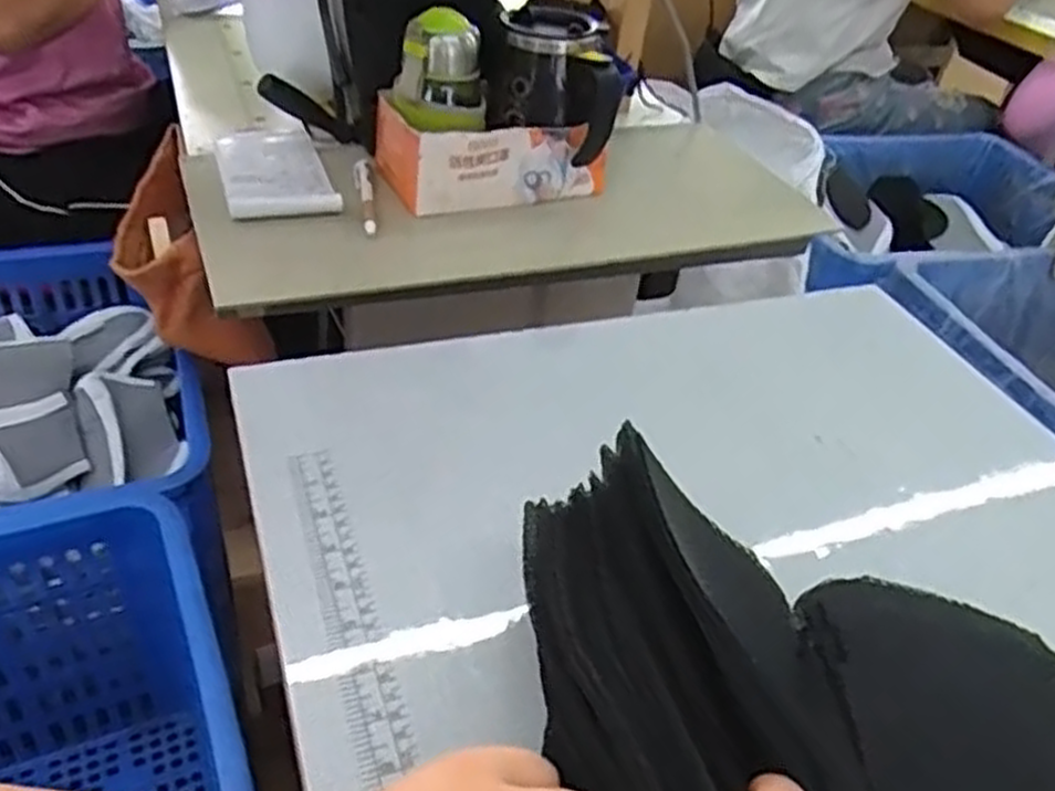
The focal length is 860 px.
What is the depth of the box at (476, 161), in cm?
76.7
